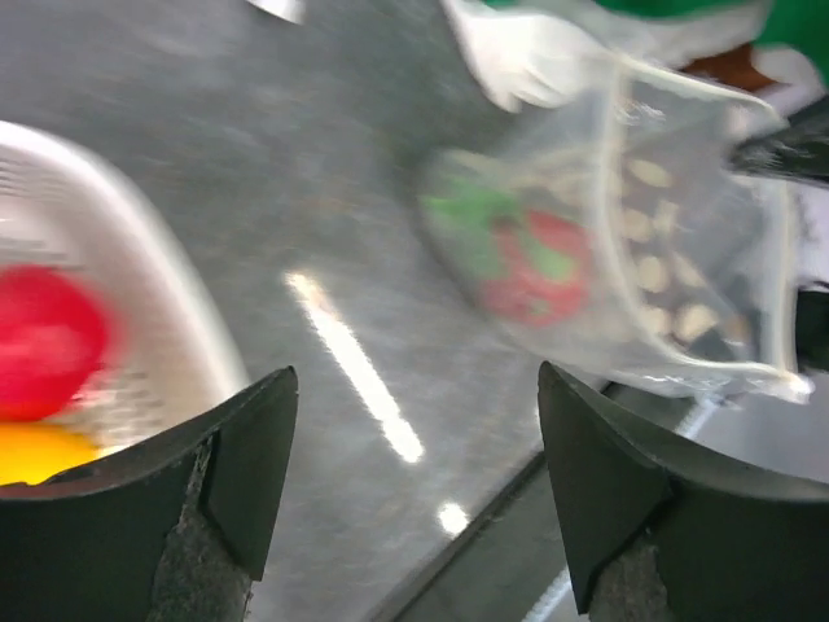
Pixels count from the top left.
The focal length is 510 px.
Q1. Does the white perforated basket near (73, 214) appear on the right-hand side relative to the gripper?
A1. nope

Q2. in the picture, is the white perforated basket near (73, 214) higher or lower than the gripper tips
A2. higher

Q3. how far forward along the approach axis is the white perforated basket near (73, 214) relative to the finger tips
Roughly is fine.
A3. approximately 6 inches

